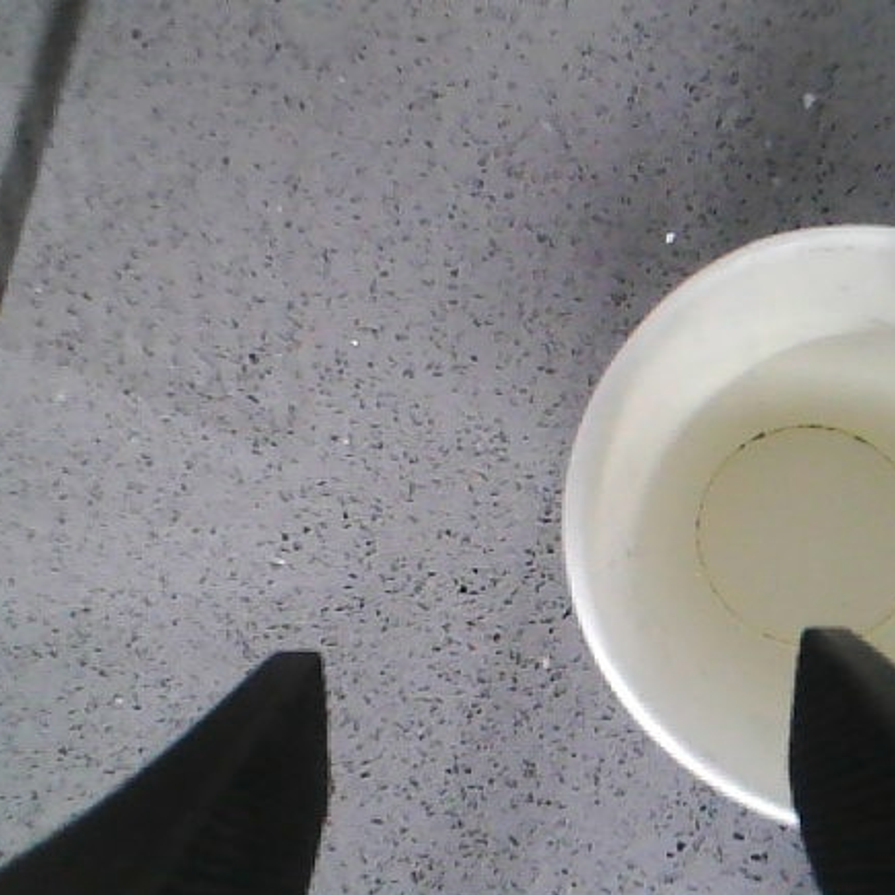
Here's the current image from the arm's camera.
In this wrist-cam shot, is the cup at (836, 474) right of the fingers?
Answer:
Yes
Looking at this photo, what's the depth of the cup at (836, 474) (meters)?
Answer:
0.270
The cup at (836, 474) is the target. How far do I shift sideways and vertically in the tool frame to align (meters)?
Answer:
0.076 right, 0.034 down
